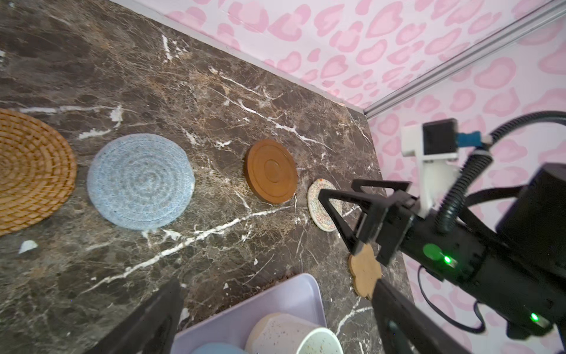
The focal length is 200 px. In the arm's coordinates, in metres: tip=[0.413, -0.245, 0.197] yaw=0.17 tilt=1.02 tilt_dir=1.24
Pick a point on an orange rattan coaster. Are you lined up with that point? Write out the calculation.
Orange rattan coaster: pixel (42, 175)
Going straight down, the gripper lands at: (174, 275)
Offset right in the picture: about -0.129 m
Offset up in the picture: about 0.083 m
Picture right, in the arm's axes = (cos(yaw), sin(yaw)) = (cos(0.17), sin(0.17)) = (0.986, 0.169)
Picture up, in the arm's axes = (-sin(yaw), cos(yaw)) = (-0.169, 0.986)
Move = offset right * picture right + offset up * picture up = -0.129 * (0.986, 0.169) + 0.083 * (-0.169, 0.986) = (-0.141, 0.060) m
New position = tip + move = (0.413, -0.245) + (-0.141, 0.060) = (0.272, -0.185) m
Length of the move = sqrt((-0.141)^2 + 0.060^2) = 0.153 m
Lined up (within 0.02 m)? 0.153 >= 0.02, so no
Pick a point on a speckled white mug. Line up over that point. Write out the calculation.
Speckled white mug: pixel (281, 333)
Going straight down, the gripper lands at: (174, 275)
Offset right in the picture: about 0.104 m
Offset up in the picture: about -0.057 m
Picture right, in the arm's axes = (cos(yaw), sin(yaw)) = (cos(0.17), sin(0.17)) = (0.986, 0.169)
Picture up, in the arm's axes = (-sin(yaw), cos(yaw)) = (-0.169, 0.986)
Move = offset right * picture right + offset up * picture up = 0.104 * (0.986, 0.169) + (-0.057) * (-0.169, 0.986) = (0.112, -0.039) m
New position = tip + move = (0.413, -0.245) + (0.112, -0.039) = (0.525, -0.284) m
Length of the move = sqrt(0.112^2 + (-0.039)^2) = 0.119 m
Lined up already (within 0.02 m)? 0.119 >= 0.02, so no
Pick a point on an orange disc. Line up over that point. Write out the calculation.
Orange disc: pixel (270, 170)
Going straight down, the gripper lands at: (174, 275)
Offset right in the picture: about 0.125 m
Offset up in the picture: about 0.151 m
Picture right, in the arm's axes = (cos(yaw), sin(yaw)) = (cos(0.17), sin(0.17)) = (0.986, 0.169)
Picture up, in the arm's axes = (-sin(yaw), cos(yaw)) = (-0.169, 0.986)
Move = offset right * picture right + offset up * picture up = 0.125 * (0.986, 0.169) + 0.151 * (-0.169, 0.986) = (0.098, 0.170) m
New position = tip + move = (0.413, -0.245) + (0.098, 0.170) = (0.511, -0.075) m
Length of the move = sqrt(0.098^2 + 0.170^2) = 0.196 m
Lined up already (within 0.02 m)? 0.196 >= 0.02, so no
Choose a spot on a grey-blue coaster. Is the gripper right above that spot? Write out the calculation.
Grey-blue coaster: pixel (140, 180)
Going straight down, the gripper lands at: (174, 275)
Offset right in the picture: about -0.054 m
Offset up in the picture: about 0.095 m
Picture right, in the arm's axes = (cos(yaw), sin(yaw)) = (cos(0.17), sin(0.17)) = (0.986, 0.169)
Picture up, in the arm's axes = (-sin(yaw), cos(yaw)) = (-0.169, 0.986)
Move = offset right * picture right + offset up * picture up = -0.054 * (0.986, 0.169) + 0.095 * (-0.169, 0.986) = (-0.069, 0.085) m
New position = tip + move = (0.413, -0.245) + (-0.069, 0.085) = (0.344, -0.160) m
Length of the move = sqrt((-0.069)^2 + 0.085^2) = 0.109 m
Lined up (within 0.02 m)? 0.109 >= 0.02, so no
